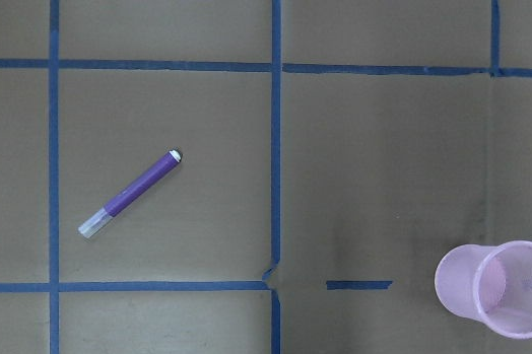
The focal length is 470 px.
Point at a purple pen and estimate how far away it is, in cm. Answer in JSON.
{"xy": [171, 159], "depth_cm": 50.2}
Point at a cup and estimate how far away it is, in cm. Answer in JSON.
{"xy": [509, 286], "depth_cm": 51.8}
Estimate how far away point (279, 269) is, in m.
0.52
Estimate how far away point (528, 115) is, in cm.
53.0
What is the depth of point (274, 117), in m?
0.52
